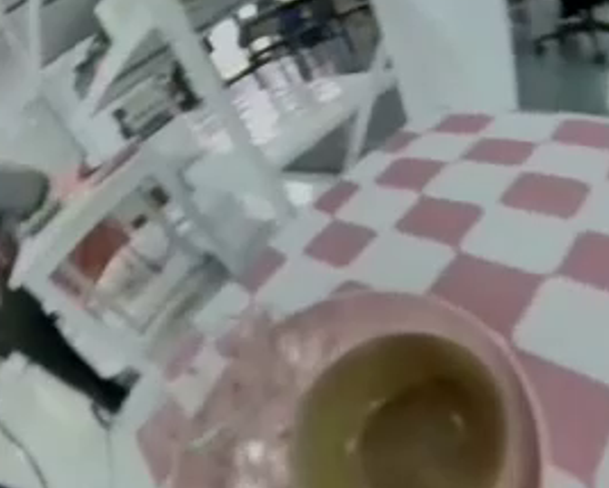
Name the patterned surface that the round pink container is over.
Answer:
A red and white checkered surface.
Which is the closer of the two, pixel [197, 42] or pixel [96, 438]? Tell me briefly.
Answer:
Should be pixel [197, 42].
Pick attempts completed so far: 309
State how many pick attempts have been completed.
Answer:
309 pick attempts
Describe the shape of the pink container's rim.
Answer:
The rim is round.
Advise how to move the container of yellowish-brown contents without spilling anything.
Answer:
Keep it level and move slowly.
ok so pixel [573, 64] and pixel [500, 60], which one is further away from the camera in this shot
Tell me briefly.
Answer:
Pixel [573, 64], by depth.
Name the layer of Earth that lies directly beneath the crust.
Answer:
The mantle.
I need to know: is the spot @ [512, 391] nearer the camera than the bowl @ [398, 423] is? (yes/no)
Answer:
Yes.
